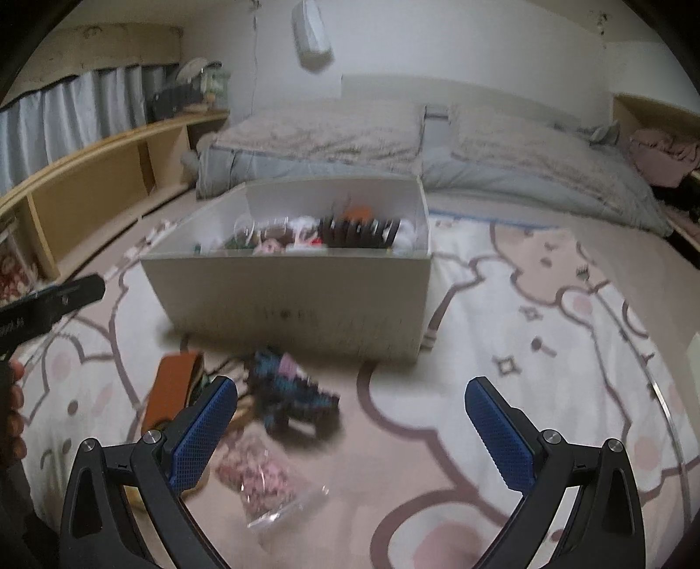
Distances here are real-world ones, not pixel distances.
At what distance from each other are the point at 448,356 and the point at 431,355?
0.057 feet

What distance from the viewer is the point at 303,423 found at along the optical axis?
0.20 m

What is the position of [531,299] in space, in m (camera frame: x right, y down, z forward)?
(0.240, -0.002, 0.305)

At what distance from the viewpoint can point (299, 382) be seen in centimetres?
18.5

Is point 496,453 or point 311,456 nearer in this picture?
point 496,453

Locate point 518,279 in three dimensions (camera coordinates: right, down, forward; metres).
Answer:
(0.244, -0.032, 0.342)

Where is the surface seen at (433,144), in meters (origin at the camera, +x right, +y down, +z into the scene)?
(0.270, -0.518, 0.762)

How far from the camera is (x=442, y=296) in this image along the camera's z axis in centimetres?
31.7

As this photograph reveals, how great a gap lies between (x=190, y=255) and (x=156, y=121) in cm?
123.1

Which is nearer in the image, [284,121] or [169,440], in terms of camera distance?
[169,440]

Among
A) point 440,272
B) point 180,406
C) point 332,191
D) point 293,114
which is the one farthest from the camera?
point 293,114

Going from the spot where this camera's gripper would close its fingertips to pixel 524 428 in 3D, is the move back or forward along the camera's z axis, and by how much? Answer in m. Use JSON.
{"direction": "back", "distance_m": 0.062}

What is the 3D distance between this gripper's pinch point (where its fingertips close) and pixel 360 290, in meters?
0.09

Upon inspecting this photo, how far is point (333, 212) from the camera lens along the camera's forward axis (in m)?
0.42

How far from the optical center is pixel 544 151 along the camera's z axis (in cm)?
60.9

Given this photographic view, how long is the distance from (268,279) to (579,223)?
2.730ft

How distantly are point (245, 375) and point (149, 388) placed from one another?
0.380 ft

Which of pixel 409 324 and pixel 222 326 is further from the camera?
pixel 222 326

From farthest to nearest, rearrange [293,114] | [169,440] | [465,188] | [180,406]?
[293,114] → [465,188] → [180,406] → [169,440]

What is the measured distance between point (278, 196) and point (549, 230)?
0.52 m

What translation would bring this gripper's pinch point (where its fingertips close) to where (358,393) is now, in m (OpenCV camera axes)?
(0.004, 0.042, 0.090)

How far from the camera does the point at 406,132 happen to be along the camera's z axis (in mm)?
710

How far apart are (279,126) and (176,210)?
0.42m

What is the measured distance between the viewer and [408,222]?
16.27 inches

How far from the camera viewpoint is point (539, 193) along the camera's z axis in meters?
0.63

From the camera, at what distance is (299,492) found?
0.474ft

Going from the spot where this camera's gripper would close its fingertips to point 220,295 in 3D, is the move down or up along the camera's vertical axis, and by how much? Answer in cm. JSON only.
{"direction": "up", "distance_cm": 4.1}
